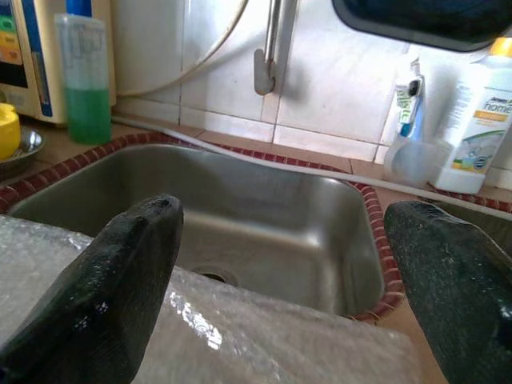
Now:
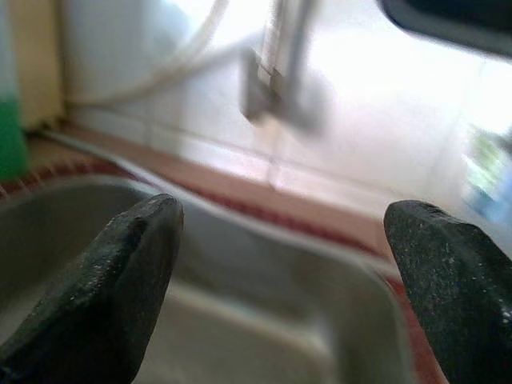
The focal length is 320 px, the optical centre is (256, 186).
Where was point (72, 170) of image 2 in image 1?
[137, 138]
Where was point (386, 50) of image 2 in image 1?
[343, 43]
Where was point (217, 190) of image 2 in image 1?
[237, 147]
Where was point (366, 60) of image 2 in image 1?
[331, 51]
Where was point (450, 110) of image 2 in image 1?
[387, 79]
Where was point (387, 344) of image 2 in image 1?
[357, 219]
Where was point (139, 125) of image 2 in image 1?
[173, 108]
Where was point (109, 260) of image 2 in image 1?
on the gripper
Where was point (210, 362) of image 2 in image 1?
[244, 260]
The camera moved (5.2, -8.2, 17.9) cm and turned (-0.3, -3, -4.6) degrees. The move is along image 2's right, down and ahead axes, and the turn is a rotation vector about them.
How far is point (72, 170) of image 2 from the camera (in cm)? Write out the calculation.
Same point in image 1: (137, 138)
Lens distortion: small
Corrected for the turn = (137, 138) rotated by (0.3, 3, 4.6) degrees = (160, 129)
Shift in x = 160 - 72 = 88 px
Pixels from centre = 160 - 256 = -96 px
Depth = (focal length * move right - pixels from centre * move ahead) / shift = (320 * 5.2 - (-96) * 17.9) / 88 = (1664 - (-1718.4)) / 88 = 3382.4 / 88 = 38.4 cm
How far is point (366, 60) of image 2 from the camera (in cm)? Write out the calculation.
Same point in image 1: (331, 51)
Lens distortion: small
Corrected for the turn = (331, 51) rotated by (0.3, 3, 4.6) degrees = (360, 54)
Shift in x = 360 - 366 = -6 px, too small to triangulate
Depth: about 35.3 cm
